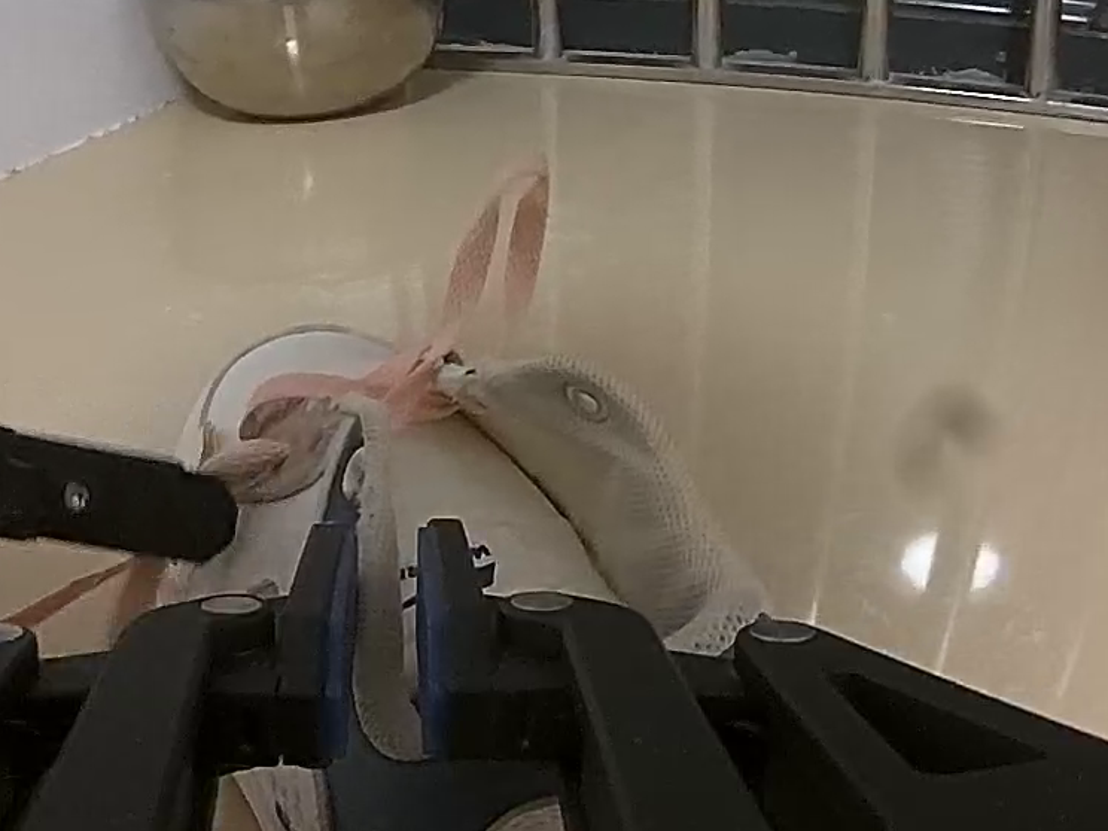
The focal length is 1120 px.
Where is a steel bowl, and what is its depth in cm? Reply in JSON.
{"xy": [286, 30], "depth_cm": 71.9}
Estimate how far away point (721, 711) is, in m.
0.084
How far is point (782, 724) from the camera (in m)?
0.077
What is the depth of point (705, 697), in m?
0.085
